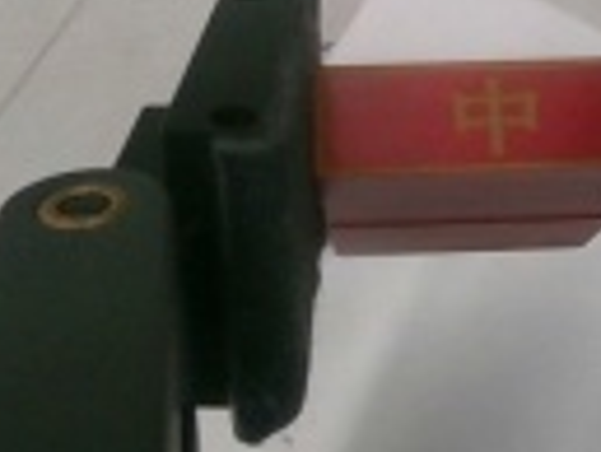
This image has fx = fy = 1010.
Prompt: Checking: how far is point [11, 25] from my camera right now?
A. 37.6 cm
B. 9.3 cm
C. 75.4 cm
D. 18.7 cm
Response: D.

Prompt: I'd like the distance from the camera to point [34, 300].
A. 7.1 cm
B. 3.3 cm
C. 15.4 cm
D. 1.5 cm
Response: A.

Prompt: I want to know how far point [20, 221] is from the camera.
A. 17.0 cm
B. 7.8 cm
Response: B.

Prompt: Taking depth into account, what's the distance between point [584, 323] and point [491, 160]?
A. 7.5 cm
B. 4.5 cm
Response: A.

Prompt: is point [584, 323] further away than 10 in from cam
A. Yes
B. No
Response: B.

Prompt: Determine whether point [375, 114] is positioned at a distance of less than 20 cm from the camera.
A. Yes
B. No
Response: A.

